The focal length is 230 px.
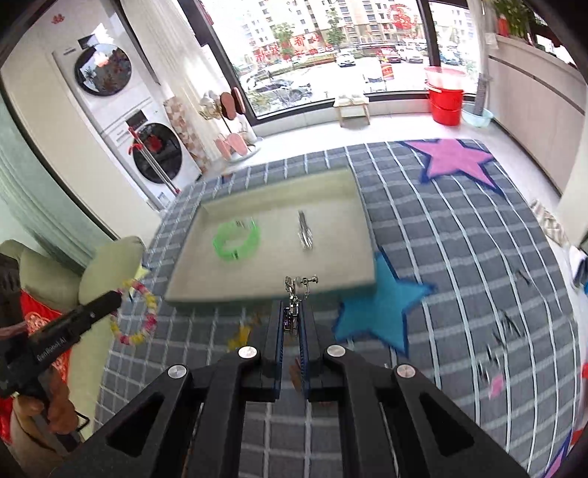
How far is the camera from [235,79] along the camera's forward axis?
162.3 cm

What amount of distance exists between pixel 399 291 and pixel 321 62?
199.6cm

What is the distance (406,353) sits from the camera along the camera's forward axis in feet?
0.614

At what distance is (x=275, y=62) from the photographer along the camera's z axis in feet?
5.017

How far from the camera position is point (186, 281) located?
34.3 centimetres

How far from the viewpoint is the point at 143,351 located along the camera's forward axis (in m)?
0.280

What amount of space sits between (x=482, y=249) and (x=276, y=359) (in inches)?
11.50

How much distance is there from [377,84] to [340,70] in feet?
1.109

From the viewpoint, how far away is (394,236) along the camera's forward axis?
280 millimetres

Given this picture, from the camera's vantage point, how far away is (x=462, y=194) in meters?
0.282

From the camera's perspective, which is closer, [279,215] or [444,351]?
[444,351]

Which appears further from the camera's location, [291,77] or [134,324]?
[291,77]

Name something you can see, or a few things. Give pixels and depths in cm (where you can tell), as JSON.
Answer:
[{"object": "small chain", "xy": [295, 290]}, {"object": "green bracelet", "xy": [237, 240]}, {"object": "silver hair clip", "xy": [304, 231], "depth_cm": 32.3}]

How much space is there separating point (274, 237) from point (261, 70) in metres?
1.955

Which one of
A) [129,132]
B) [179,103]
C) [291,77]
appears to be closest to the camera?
[129,132]

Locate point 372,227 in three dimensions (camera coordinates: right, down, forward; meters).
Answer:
(0.107, -0.016, 0.300)

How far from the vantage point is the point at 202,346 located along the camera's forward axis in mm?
261

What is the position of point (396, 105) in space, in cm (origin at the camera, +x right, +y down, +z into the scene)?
(88.6, -116.4, 158.3)
